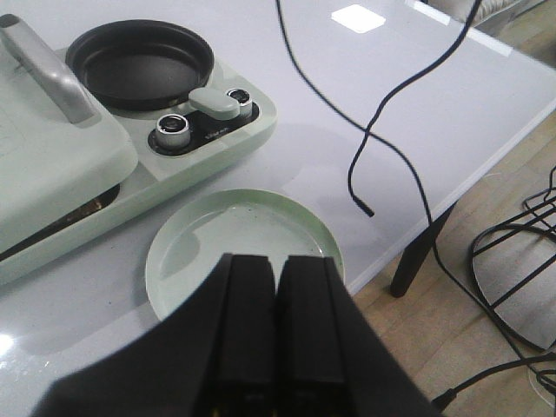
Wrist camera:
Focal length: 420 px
point (x=36, y=334) depth value: 14 inches
closest between point (x=194, y=383) and point (x=350, y=65): point (x=194, y=383)
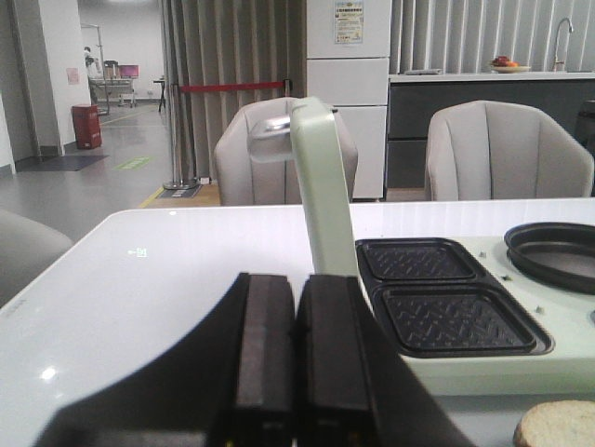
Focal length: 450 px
point (x=381, y=209) depth value: 36 inches
closest between point (x=554, y=398) and point (x=294, y=252): point (x=554, y=398)
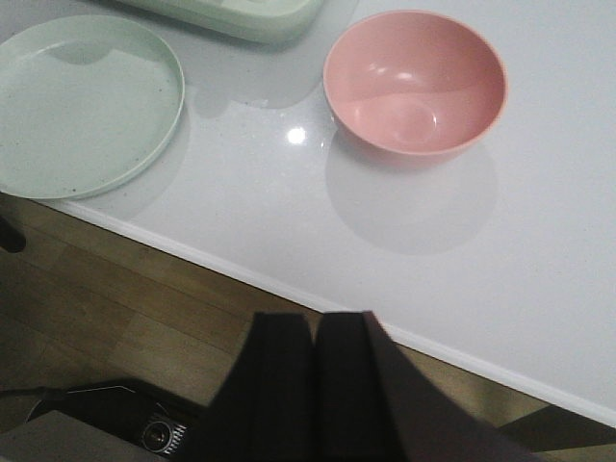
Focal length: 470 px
point (x=549, y=337) depth value: 13 inches
closest between point (x=259, y=22) and point (x=29, y=349): point (x=259, y=22)
